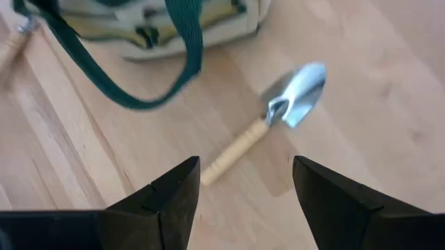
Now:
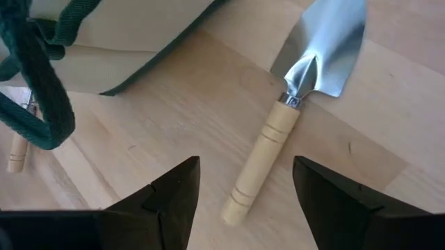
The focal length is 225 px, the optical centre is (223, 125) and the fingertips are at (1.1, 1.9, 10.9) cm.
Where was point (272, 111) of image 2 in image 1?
[254, 122]
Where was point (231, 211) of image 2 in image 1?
[207, 176]
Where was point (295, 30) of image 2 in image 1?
[283, 78]
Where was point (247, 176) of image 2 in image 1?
[224, 157]
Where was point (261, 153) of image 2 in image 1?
[239, 146]
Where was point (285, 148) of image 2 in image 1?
[252, 147]
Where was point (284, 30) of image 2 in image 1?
[276, 73]
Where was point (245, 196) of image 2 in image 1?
[220, 169]
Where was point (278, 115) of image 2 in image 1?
[256, 126]
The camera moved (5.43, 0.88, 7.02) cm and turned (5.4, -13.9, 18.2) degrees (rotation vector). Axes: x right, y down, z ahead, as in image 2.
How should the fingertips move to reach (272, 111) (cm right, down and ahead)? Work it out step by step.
Match in image 1: (254, 122)
Lens distortion: small
Corrected for the turn = (254, 122) rotated by (-5.4, 13.9, -18.2) degrees = (313, 124)
Parallax in x = 313 − 272 = 41 px
Pixels from centre = 313 − 223 = 90 px
Depth = (focal length × move right − pixels from centre × move ahead) ÷ parallax = (225 × 5.43 − 90 × 7.02) ÷ 41 = (1221.75 − 631.8) ÷ 41 = 589.95 ÷ 41 = 14.4 cm
Right of the camera = (x − centre x) × depth ÷ focal length = (272 − 223) × 14.4 ÷ 225 = 3.1 cm
Down from the camera = (y − centre y) × depth ÷ focal length = (111 − 125) × 14.4 ÷ 225 = -0.9 cm
Offset = (right, down, depth) − fingertips = (3.1, -0.9, 14.4) − (1.1, 1.9, 10.9) = (2.0, -2.8, 3.5) cm
Between the fingers? no
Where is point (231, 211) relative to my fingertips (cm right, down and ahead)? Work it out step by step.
Match in image 1: (207, 176)
Lens distortion: small
Corrected for the turn = (207, 176) rotated by (-5.4, 13.9, -18.2) degrees = (283, 194)
Parallax in x = 283 − 231 = 52 px
Pixels from centre = 283 − 223 = 60 px
Depth = (focal length × move right − pixels from centre × move ahead) ÷ parallax = (225 × 5.43 − 60 × 7.02) ÷ 52 = (1221.75 − 421.2) ÷ 52 = 800.55 ÷ 52 = 15.4 cm
Right of the camera = (x − centre x) × depth ÷ focal length = (231 − 223) × 15.4 ÷ 225 = 0.5 cm
Down from the camera = (y − centre y) × depth ÷ focal length = (211 − 125) × 15.4 ÷ 225 = 5.9 cm
Offset = (right, down, depth) − fingertips = (0.5, 5.9, 15.4) − (1.1, 1.9, 10.9) = (-0.6, 4.0, 4.5) cm
Between the fingers? no
